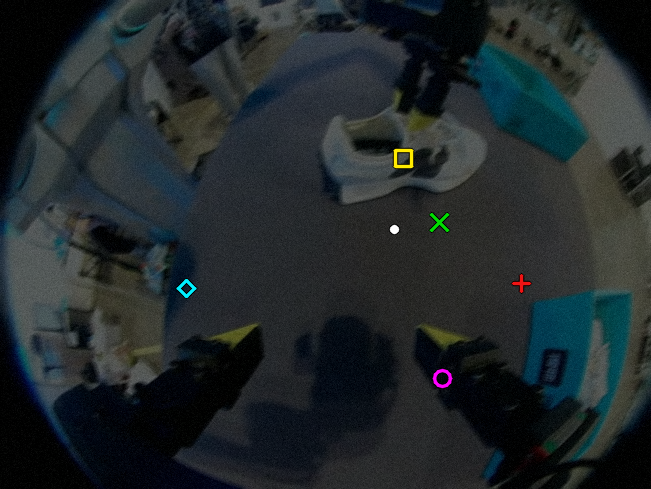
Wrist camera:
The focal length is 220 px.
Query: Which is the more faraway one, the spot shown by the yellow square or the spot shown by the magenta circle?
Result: the spot shown by the yellow square
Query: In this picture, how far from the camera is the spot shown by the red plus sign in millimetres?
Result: approx. 260 millimeters
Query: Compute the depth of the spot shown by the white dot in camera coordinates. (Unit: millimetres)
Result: approx. 299 millimeters
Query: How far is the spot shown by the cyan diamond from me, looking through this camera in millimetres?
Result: approx. 294 millimeters
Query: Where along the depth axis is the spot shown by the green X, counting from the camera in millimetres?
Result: approx. 298 millimeters
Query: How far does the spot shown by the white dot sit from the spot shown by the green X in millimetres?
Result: approx. 75 millimeters
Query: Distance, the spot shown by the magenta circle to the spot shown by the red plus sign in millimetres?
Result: approx. 318 millimeters
